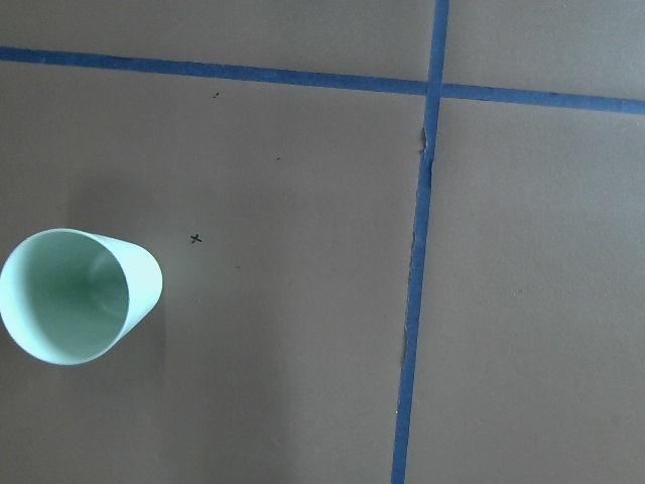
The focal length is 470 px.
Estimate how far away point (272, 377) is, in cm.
34.7
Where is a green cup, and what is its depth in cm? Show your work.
Location: (77, 287)
Opposite edges: (62, 364), (91, 234)
Size in pixels = √((91 - 62)² + (364 - 234)²) = 133 px
Physical size ≈ 8.7 cm
Depth = focal length · physical size / size in pixels = 470 · 8.7 / 133 = 30.7 cm
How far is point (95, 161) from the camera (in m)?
0.342
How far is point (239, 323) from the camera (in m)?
0.346
